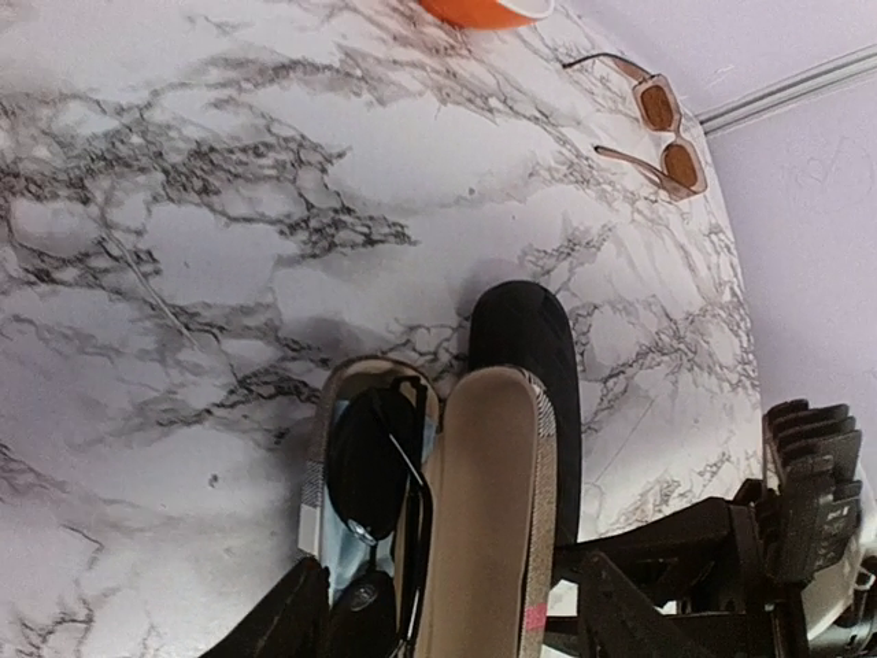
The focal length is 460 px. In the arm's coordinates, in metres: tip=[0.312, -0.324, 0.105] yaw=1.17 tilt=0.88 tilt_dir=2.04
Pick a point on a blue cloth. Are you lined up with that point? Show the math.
Blue cloth: at (343, 551)
Going straight down, the gripper lands at: (331, 529)
Error right in the image ≈ 0.005 m
Error up in the image ≈ -0.009 m
Image right, in the arm's axes = (cos(yaw), sin(yaw)) = (cos(1.17), sin(1.17)) = (0.390, 0.921)
Image up, in the arm's axes = (-sin(yaw), cos(yaw)) = (-0.921, 0.390)
Move = error right * image right + error up * image up = 0.005 * (0.390, 0.921) + (-0.009) * (-0.921, 0.390) = (0.010, 0.001) m
Goal = tip + move = (0.312, -0.324) + (0.010, 0.001) = (0.322, -0.323) m
Length of the move = sqrt(0.010^2 + 0.001^2) = 0.010 m
Lined up (within 0.02 m)? 0.010 < 0.02, so yes
